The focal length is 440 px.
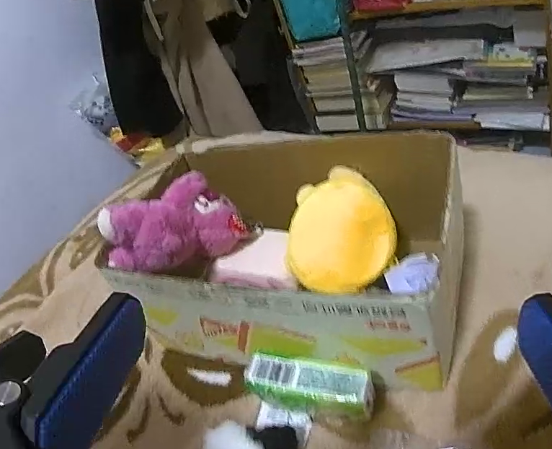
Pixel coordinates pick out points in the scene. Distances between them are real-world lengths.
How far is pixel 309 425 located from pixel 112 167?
1287 mm

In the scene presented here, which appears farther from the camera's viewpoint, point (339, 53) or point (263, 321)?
point (339, 53)

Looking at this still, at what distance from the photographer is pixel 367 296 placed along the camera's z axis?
0.714 feet

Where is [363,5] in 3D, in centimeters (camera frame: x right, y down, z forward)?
(20.2, -52.0, 95.8)

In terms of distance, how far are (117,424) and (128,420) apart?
1.2 cm

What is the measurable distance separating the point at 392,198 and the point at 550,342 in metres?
0.271

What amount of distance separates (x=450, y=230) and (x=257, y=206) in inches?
8.14

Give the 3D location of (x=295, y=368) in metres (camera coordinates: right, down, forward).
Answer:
(0.011, 0.090, 0.268)

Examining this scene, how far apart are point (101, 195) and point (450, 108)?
1.100m

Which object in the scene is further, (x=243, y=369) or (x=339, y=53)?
(x=339, y=53)

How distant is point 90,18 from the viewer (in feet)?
3.990

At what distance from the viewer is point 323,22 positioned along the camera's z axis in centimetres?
100.8

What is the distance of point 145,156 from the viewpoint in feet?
4.341

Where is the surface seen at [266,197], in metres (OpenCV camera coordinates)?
(-0.009, -0.024, 0.400)

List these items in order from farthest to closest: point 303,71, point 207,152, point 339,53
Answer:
point 303,71 → point 339,53 → point 207,152

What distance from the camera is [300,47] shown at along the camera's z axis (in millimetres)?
1101

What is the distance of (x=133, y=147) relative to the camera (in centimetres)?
129.6

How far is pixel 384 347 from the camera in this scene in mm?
249

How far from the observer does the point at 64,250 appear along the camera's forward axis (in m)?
0.603

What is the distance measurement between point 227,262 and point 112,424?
17.8 centimetres

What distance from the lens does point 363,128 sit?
1026 millimetres

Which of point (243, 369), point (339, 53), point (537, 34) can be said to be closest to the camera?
point (243, 369)

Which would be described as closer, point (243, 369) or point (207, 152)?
point (243, 369)
